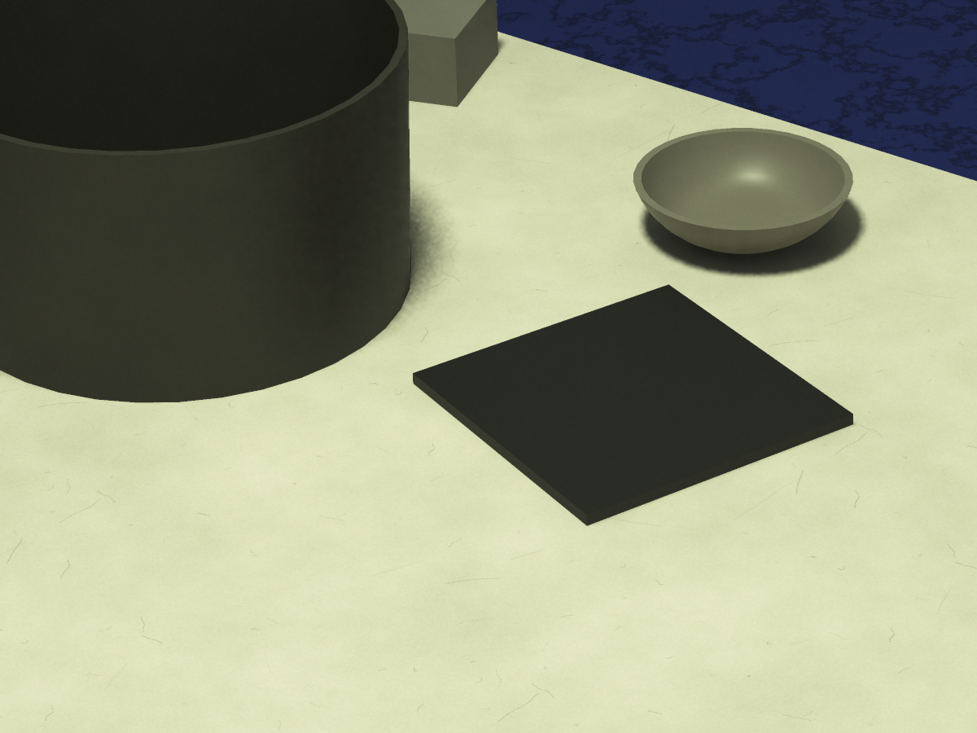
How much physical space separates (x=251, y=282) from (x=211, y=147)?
0.053 metres

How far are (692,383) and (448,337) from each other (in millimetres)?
92

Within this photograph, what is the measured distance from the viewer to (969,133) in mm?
3137

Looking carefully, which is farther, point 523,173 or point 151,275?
point 523,173

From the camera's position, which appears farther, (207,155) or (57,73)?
(57,73)

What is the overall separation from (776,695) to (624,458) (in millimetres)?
130

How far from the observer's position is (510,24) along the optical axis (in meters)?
3.374

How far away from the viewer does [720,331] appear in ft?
3.753

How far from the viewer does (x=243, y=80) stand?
1.237 meters

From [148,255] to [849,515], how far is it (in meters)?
0.244

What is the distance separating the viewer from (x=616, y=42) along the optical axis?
3.329 meters

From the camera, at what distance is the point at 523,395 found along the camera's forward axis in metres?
1.112

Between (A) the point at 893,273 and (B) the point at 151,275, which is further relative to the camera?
(A) the point at 893,273

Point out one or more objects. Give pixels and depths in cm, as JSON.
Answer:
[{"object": "bowl", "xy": [742, 188], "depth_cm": 123.2}]

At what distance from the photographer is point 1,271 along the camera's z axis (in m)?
1.116

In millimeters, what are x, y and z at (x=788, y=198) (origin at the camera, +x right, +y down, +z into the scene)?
(110, -62, 1224)

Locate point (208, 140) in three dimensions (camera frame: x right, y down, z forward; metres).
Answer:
(-0.105, -0.085, 1.252)

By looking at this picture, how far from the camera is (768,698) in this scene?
971 mm
